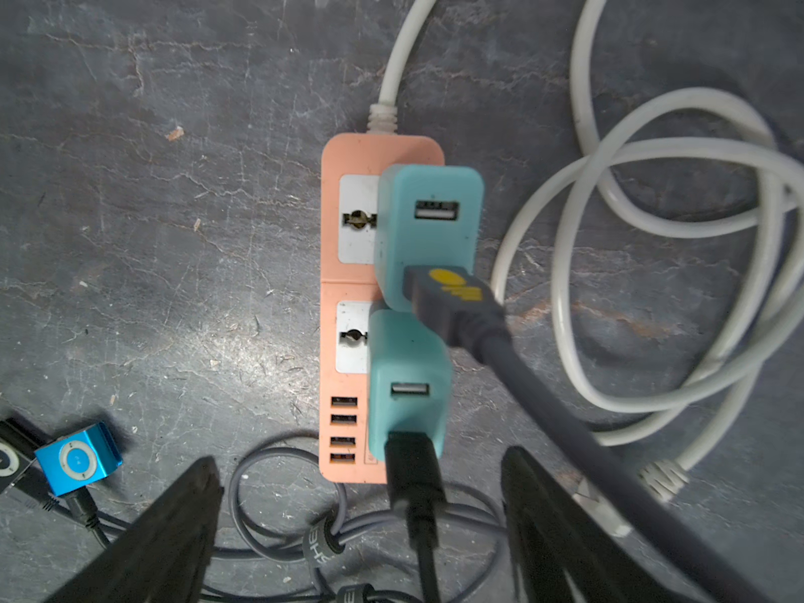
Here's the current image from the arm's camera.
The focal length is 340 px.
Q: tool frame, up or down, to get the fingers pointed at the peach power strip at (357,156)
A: up
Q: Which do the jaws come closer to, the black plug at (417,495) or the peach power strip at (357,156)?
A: the black plug
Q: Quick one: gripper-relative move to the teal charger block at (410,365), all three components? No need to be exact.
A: right: 1 inch, up: 1 inch and forward: 1 inch
